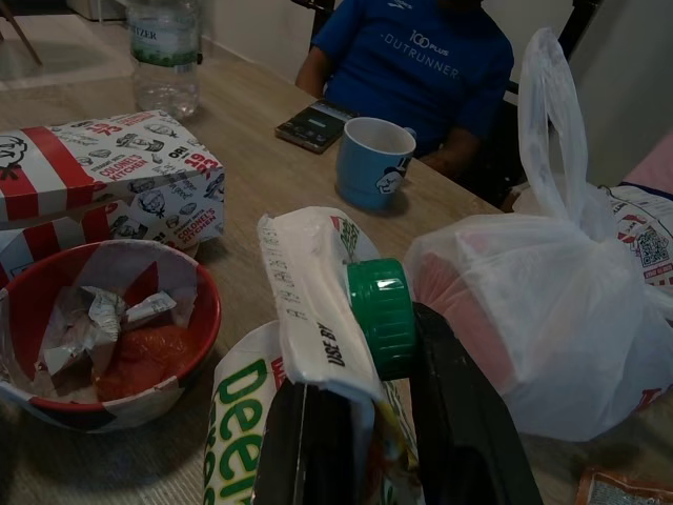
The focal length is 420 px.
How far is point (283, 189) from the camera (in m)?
0.504
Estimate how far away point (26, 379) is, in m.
0.244
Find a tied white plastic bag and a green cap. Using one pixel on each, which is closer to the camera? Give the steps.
Tied white plastic bag: pixel (547, 305), depth ≈ 28.4 cm
Green cap: pixel (381, 317), depth ≈ 8.5 cm
Comparison: 8.5 < 28.4
Answer: green cap
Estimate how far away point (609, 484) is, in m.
0.307
